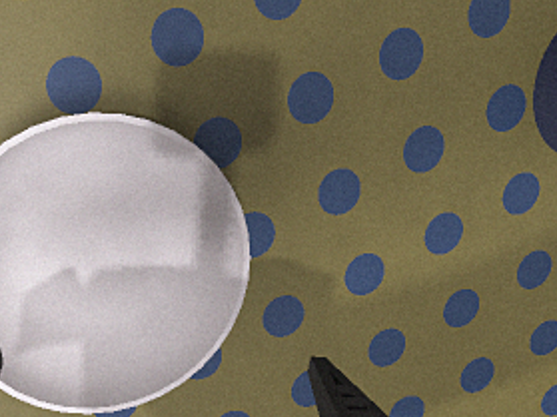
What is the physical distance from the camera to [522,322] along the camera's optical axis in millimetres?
389

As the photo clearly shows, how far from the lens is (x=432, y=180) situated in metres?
0.33

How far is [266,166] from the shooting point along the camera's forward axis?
0.928ft

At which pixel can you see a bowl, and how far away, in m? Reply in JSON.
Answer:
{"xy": [92, 262], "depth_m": 0.246}

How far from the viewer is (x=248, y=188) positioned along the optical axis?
0.28 meters

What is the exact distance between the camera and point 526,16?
1.097 feet

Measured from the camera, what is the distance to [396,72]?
306 millimetres

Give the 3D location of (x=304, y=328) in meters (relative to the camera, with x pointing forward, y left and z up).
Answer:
(0.315, -0.013, -0.072)

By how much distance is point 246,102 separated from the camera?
27.1 cm

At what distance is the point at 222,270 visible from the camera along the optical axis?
0.26 meters
